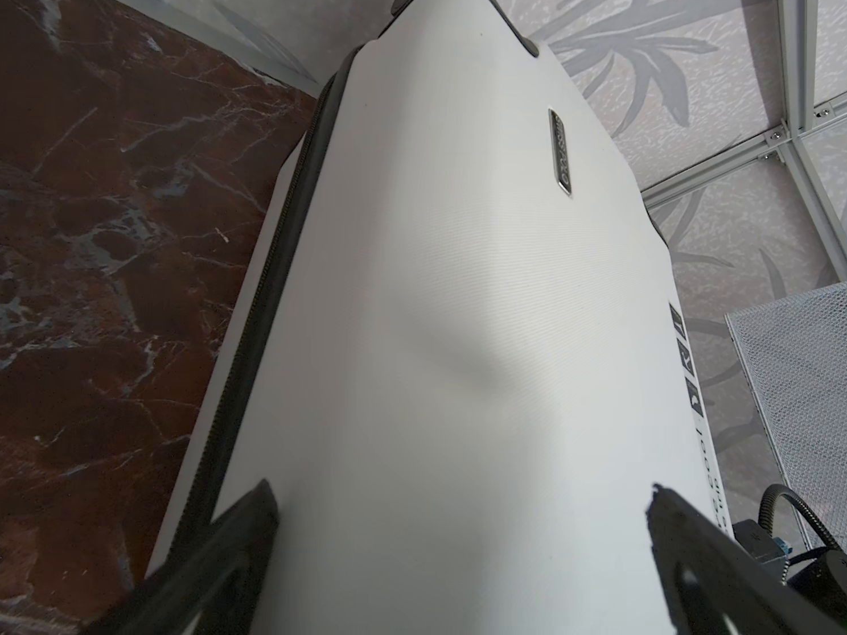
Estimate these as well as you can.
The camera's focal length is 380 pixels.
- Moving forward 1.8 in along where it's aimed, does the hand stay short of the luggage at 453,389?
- no
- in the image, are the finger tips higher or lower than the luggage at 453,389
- lower
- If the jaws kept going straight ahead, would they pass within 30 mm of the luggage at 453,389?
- yes
